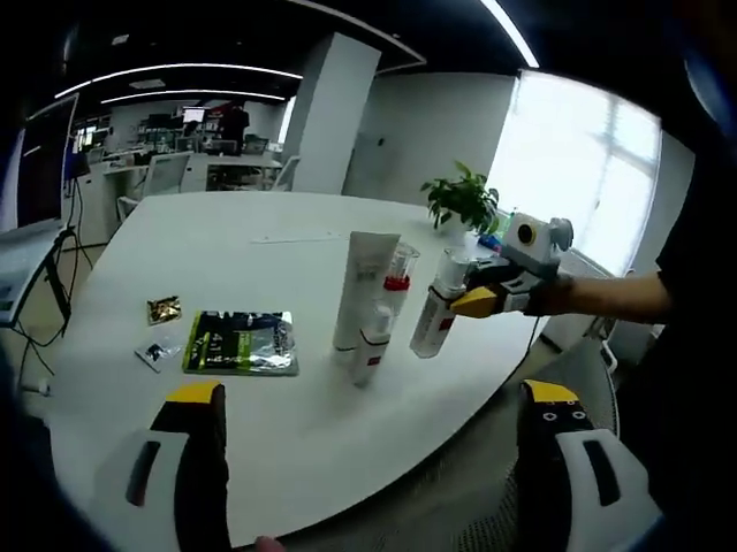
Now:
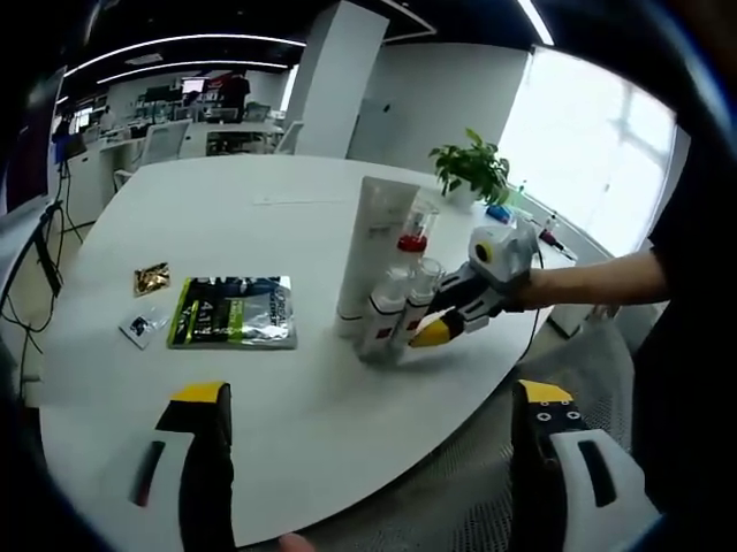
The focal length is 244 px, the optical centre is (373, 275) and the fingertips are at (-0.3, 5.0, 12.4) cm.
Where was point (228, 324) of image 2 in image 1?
[237, 353]
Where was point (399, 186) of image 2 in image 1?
[382, 237]
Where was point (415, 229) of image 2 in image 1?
[398, 271]
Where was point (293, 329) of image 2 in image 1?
[294, 358]
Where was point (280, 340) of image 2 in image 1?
[284, 368]
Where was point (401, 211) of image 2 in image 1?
[385, 257]
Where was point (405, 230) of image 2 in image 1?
[390, 272]
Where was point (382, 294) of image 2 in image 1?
[371, 328]
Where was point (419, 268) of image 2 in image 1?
[402, 305]
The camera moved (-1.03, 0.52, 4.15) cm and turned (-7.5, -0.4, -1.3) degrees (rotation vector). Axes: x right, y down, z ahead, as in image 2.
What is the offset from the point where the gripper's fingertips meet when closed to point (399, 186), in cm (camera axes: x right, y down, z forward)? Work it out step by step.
Match in image 1: (382, 237)
Lens distortion: too large to triangulate
Depth ≈ 19.9 cm
Right of the camera ≈ 2.2 cm
Down from the camera ≈ -7.7 cm
Offset = (right, down, depth) − fingertips = (2.2, -7.7, 19.9) − (-0.3, 5.0, 12.4) = (2.5, -12.7, 7.5) cm
Is that point where the fingertips would close? no
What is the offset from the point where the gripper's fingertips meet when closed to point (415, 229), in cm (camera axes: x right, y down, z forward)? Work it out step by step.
Match in image 1: (398, 271)
Lens distortion: small
Without the rotation = (398, 271) rotated by (7.5, 0.4, 1.3) degrees = (400, 239)
Shift in x = 400 − 415 = -15 px
Pixels from centre = 400 − 373 = 27 px
Depth = (focal length × move right − pixels from centre × move ahead) / shift = (244 × (-1.03) − 27 × 4.15) / (-15) = (-251.32 − 112.05) / (-15) = -363.37 / (-15) = 24.2 cm
Right of the camera ≈ 4.3 cm
Down from the camera ≈ -4.7 cm
Offset = (right, down, depth) − fingertips = (4.3, -4.7, 24.2) − (-0.3, 5.0, 12.4) = (4.6, -9.7, 11.8) cm
Is that point where the fingertips would close? no
